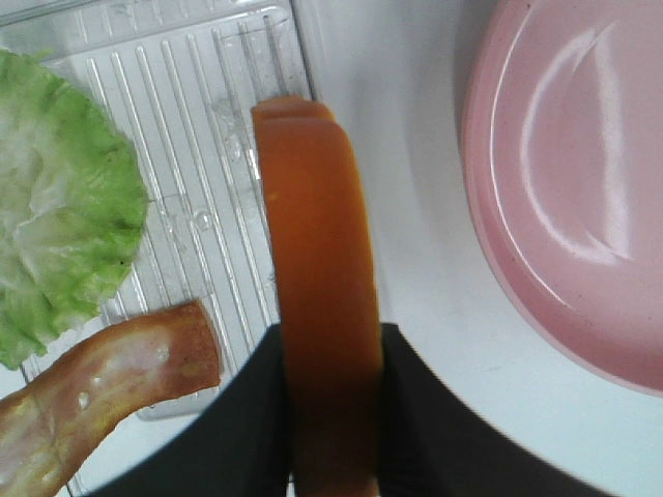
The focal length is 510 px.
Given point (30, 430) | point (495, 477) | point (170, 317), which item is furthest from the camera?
point (170, 317)

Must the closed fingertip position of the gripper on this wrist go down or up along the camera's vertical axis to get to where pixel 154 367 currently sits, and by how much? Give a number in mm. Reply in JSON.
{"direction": "down", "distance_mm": 34}

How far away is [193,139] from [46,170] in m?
0.06

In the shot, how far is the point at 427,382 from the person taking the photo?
89 millimetres

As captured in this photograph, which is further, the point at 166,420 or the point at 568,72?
the point at 166,420

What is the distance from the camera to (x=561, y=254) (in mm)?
222

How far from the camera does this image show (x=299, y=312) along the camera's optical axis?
0.291ft

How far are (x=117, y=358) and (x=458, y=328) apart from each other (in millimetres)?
157

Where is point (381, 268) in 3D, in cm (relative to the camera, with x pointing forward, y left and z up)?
(23.3, -2.4, -1.9)

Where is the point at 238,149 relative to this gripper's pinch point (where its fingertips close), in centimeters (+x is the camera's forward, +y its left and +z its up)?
(10.2, 3.9, 6.5)

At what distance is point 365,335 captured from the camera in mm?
90

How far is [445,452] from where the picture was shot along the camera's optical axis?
0.07 m

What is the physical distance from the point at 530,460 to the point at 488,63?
0.516ft

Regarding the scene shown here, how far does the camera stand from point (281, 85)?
0.22m

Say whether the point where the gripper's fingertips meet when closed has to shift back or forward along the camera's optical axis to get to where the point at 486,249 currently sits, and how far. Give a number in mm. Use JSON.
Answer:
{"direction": "forward", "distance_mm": 86}

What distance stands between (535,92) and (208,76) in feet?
0.44

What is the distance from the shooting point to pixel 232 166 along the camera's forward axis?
22.4cm

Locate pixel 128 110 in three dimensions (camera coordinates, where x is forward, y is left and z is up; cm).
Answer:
(22.1, 8.6, 5.0)

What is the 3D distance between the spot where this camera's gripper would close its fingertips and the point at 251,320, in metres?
0.13

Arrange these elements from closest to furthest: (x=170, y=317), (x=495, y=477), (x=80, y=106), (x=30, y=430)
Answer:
(x=495, y=477) → (x=30, y=430) → (x=80, y=106) → (x=170, y=317)

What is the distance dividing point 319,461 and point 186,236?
15.8 cm

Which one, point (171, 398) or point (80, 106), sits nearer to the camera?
point (80, 106)

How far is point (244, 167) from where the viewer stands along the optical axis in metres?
0.22

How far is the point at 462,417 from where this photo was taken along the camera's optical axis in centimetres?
7.9

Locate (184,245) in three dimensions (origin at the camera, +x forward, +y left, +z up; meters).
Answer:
(0.233, 0.066, -0.009)

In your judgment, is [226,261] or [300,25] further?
[226,261]
